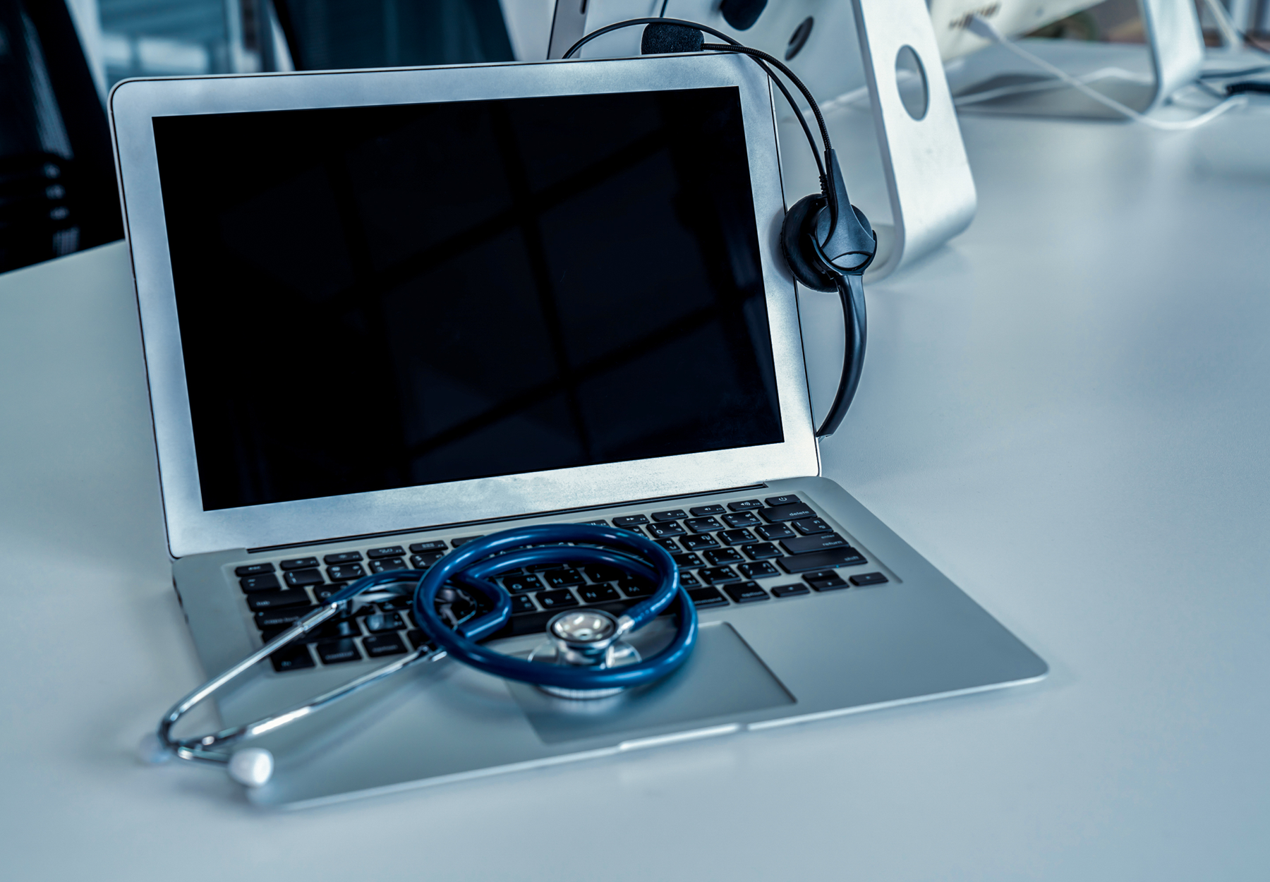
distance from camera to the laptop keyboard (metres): 0.603
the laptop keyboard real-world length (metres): 0.240
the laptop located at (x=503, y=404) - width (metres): 0.364
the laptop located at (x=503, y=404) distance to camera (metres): 0.684
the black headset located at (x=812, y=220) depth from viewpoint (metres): 0.720
